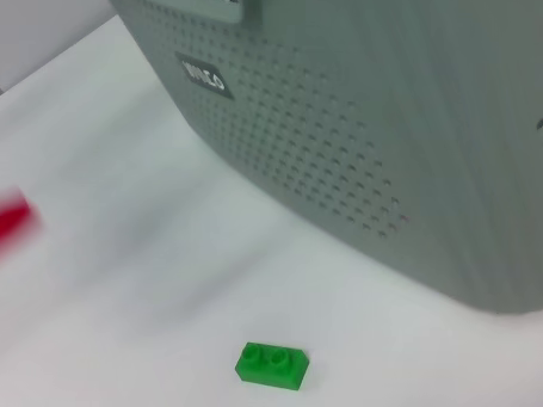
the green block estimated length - 1.3 inches.
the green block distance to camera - 13.4 inches.
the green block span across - 0.7 inches.
